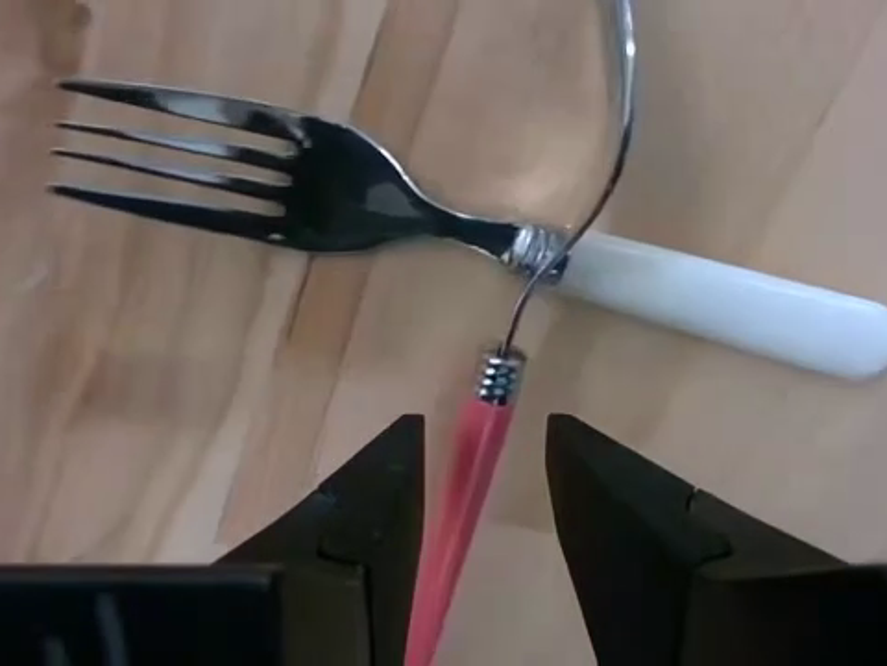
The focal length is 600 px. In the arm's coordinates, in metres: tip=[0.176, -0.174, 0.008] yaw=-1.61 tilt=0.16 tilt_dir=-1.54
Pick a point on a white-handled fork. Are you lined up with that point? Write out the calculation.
White-handled fork: at (712, 306)
Spot straight below the gripper: (471, 397)
Gap right in the picture ≈ 0.052 m
Gap up in the picture ≈ 0.017 m
Picture right, in the arm's axes = (cos(yaw), sin(yaw)) = (cos(-1.61), sin(-1.61)) = (-0.039, -0.999)
Picture up, in the arm's axes = (-sin(yaw), cos(yaw)) = (0.999, -0.039)
Move = gap right * picture right + gap up * picture up = 0.052 * (-0.039, -0.999) + 0.017 * (0.999, -0.039) = (0.015, -0.053) m
Target = tip + move = (0.176, -0.174) + (0.015, -0.053) = (0.191, -0.227) m
Distance to move = sqrt(0.015^2 + (-0.053)^2) = 0.055 m
Lined up (within 0.02 m)? 0.055 >= 0.02, so no
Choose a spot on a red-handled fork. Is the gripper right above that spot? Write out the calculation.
Red-handled fork: at (475, 465)
Spot straight below the gripper: (471, 397)
Gap right in the picture ≈ 0.001 m
Gap up in the picture ≈ -0.016 m
Picture right, in the arm's axes = (cos(yaw), sin(yaw)) = (cos(-1.61), sin(-1.61)) = (-0.039, -0.999)
Picture up, in the arm's axes = (-sin(yaw), cos(yaw)) = (0.999, -0.039)
Move = gap right * picture right + gap up * picture up = 0.001 * (-0.039, -0.999) + (-0.016) * (0.999, -0.039) = (-0.016, 0.000) m
Target = tip + move = (0.176, -0.174) + (-0.016, 0.000) = (0.160, -0.174) m
Distance to move = sqrt((-0.016)^2 + 0.000^2) = 0.016 m
Lined up (within 0.02 m)? 0.016 < 0.02, so yes
